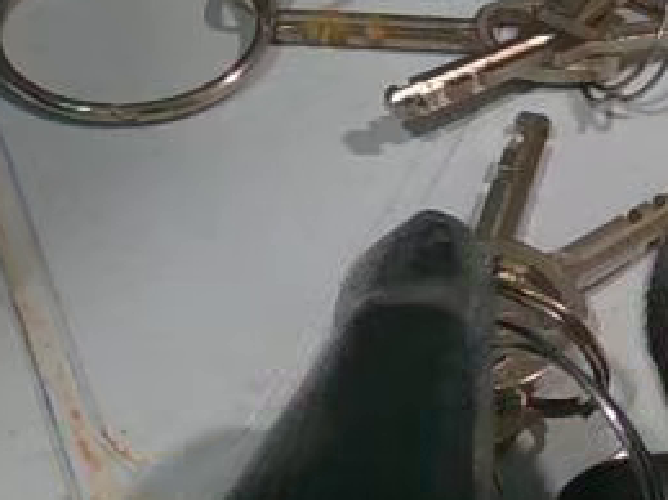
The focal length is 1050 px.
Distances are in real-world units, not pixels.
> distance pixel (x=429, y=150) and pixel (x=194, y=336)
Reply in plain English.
Around 42 millimetres.
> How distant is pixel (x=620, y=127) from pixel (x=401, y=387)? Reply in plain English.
I get 92 millimetres.
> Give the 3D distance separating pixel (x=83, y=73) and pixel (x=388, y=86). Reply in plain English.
They're about 43 millimetres apart.
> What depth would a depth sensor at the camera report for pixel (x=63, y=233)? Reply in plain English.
Estimated at 136 millimetres.
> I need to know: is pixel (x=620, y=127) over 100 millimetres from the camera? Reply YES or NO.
YES
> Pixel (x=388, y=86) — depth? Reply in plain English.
It's 155 millimetres away.
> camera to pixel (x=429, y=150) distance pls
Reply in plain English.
Its depth is about 146 millimetres.
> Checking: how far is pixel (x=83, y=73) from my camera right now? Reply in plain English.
The camera is 154 millimetres from pixel (x=83, y=73).
